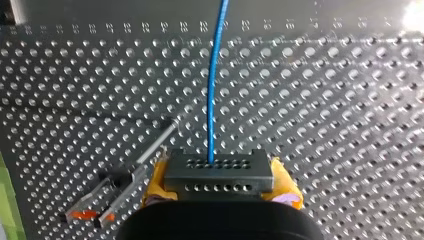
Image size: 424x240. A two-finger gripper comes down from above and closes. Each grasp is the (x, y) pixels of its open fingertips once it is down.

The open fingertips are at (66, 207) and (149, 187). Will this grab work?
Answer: Yes

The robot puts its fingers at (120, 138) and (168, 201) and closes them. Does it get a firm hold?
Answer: No

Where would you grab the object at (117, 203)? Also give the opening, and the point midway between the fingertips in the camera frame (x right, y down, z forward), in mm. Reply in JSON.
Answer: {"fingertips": [[79, 175], [115, 215]], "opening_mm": 39, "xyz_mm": [-84, 49, 219]}

